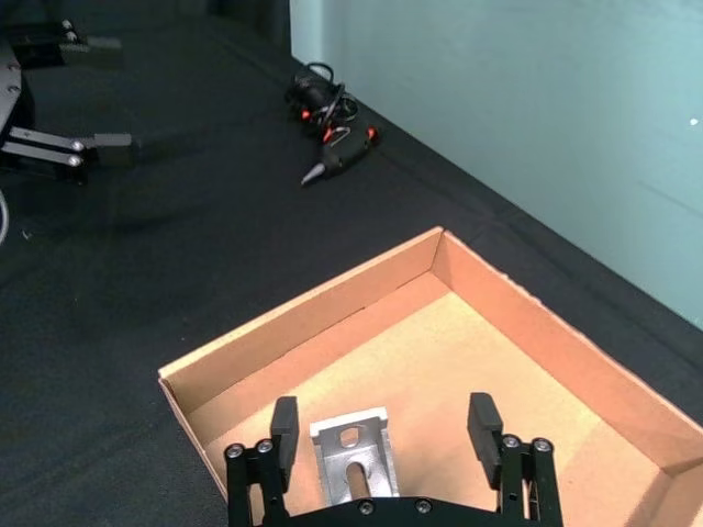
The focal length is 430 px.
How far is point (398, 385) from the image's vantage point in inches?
10.06

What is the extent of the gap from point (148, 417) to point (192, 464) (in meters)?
0.04

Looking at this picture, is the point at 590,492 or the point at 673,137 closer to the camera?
the point at 590,492

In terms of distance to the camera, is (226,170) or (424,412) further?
(226,170)

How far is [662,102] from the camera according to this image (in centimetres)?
50.8

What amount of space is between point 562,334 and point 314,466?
161 millimetres

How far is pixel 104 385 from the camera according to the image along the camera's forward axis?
0.777 ft

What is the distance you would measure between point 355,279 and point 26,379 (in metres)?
0.19

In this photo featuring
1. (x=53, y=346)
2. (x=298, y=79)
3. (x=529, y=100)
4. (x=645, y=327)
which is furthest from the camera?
(x=529, y=100)

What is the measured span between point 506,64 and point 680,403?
542 millimetres

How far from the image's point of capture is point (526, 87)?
635 mm

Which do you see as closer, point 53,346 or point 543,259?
point 53,346

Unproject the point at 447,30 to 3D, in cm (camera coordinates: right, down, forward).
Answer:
(16.0, -38.7, 70.8)

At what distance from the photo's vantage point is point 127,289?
285mm

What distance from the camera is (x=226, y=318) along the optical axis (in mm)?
278

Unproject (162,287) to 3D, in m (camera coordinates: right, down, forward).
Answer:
(-0.127, 0.015, 0.290)

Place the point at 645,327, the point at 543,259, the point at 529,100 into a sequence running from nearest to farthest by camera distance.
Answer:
the point at 645,327 → the point at 543,259 → the point at 529,100

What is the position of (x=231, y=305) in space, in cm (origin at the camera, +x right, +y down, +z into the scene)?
(-7.9, 2.7, 28.6)

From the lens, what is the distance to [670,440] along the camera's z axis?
0.23m

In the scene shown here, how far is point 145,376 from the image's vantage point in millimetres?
243

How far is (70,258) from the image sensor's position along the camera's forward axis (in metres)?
0.30

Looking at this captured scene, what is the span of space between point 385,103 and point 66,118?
624 millimetres

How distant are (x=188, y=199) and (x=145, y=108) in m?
0.17
